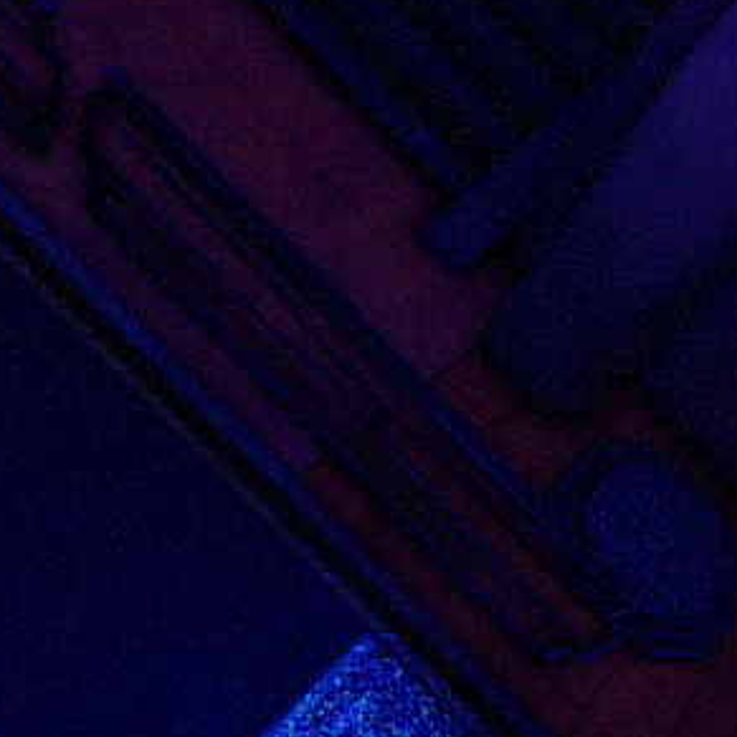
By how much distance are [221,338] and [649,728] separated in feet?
14.6

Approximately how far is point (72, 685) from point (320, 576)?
168 centimetres

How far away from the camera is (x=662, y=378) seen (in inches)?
305

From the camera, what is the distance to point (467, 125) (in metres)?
8.75

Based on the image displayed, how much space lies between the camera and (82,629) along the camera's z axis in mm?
5151

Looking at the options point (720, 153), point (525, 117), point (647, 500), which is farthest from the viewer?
point (525, 117)

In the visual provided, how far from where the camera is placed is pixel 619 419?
766cm

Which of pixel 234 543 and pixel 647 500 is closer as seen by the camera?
pixel 234 543

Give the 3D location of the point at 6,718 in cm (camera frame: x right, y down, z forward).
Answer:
(-196, 197, 474)

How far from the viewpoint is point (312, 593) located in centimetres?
575

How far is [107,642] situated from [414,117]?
6.02m

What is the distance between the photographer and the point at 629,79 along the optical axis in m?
6.83

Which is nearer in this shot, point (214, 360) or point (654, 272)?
point (654, 272)

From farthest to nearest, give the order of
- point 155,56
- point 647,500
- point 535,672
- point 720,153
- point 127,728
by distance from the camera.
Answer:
point 155,56 → point 647,500 → point 535,672 → point 720,153 → point 127,728

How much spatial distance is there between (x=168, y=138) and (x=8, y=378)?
6.25 feet

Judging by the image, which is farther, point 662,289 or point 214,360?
point 214,360

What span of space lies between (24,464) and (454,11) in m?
6.26

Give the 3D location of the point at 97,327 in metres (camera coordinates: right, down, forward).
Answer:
(-1.86, -0.23, 6.48)

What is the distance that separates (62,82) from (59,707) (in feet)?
13.5

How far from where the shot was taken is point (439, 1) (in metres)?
9.08

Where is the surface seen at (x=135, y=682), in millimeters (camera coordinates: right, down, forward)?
(-1369, 1923, 5049)

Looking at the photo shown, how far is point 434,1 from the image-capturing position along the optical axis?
913 centimetres

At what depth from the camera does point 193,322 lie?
6.55 m
